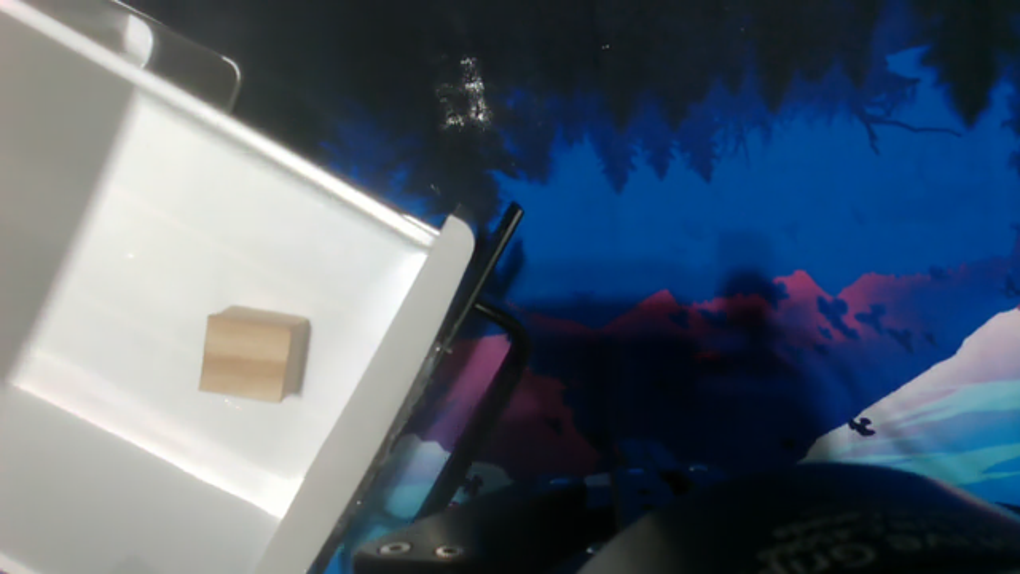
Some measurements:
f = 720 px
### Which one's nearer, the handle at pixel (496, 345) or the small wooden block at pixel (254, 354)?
The small wooden block.

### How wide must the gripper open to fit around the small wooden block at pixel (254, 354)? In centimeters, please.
3.9 cm.

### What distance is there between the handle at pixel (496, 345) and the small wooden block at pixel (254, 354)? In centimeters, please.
16.0 cm.

